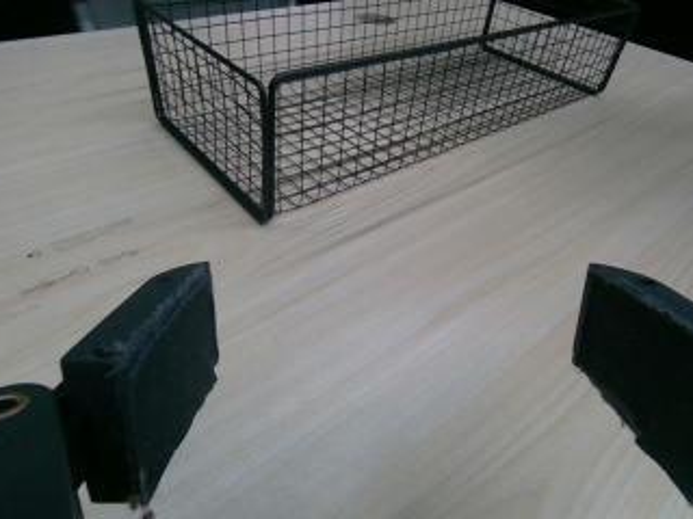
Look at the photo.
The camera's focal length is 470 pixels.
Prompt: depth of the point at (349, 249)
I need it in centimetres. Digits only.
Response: 25

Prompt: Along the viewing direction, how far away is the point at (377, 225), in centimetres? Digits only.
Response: 27

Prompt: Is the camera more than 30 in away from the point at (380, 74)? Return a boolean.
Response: False

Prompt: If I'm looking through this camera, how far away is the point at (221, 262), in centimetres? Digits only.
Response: 24

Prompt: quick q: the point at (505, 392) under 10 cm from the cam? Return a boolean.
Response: False

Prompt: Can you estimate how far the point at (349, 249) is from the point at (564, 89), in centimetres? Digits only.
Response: 32

